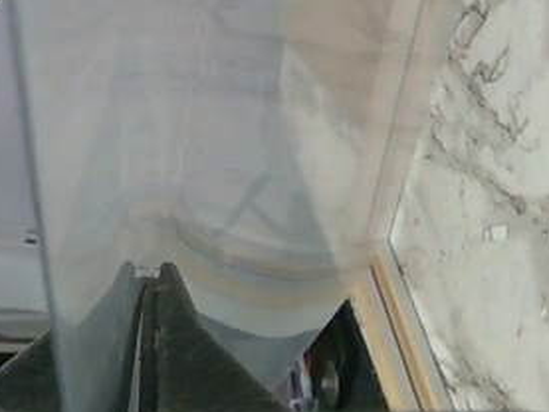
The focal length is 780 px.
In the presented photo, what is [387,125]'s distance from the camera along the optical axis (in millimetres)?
405

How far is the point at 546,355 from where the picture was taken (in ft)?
0.916

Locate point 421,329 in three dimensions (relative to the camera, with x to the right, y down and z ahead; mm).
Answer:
(70, 60, 391)

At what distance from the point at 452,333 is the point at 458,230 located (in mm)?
47

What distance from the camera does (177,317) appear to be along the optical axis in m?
0.108

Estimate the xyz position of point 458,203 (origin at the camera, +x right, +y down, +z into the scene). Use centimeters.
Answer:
(7.9, -0.2, 34.8)

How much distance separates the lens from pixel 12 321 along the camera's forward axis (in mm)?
870

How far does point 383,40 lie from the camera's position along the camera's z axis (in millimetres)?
376

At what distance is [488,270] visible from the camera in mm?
321

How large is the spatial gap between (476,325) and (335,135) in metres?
0.120

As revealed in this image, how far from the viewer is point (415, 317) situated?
1.306ft

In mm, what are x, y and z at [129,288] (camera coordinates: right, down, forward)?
(-23, 13, 122)

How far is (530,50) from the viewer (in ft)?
0.941

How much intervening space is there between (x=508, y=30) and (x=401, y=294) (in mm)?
159

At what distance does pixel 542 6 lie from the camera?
0.910ft

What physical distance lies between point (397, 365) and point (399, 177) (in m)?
0.097
